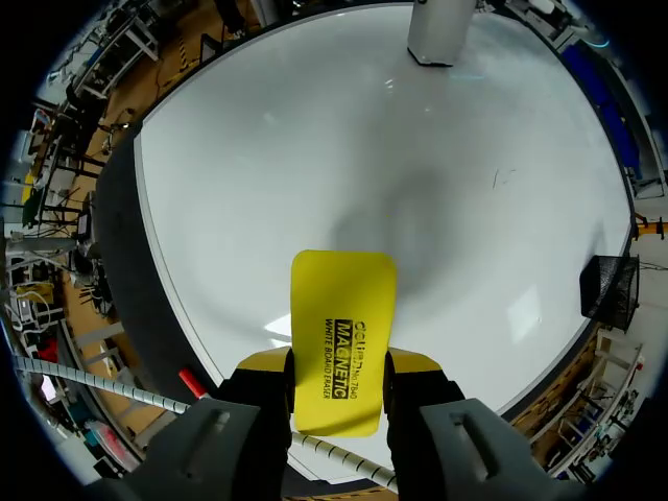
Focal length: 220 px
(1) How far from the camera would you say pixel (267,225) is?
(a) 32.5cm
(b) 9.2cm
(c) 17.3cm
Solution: c
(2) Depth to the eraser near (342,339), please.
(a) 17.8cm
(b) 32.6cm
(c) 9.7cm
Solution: c
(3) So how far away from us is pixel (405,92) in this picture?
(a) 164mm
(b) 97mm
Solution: a
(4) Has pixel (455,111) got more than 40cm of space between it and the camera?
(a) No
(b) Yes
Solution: a
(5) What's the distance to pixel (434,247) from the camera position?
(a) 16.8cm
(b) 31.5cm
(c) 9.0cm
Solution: a
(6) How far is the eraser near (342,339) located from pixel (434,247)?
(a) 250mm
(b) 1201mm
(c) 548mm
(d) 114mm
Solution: d
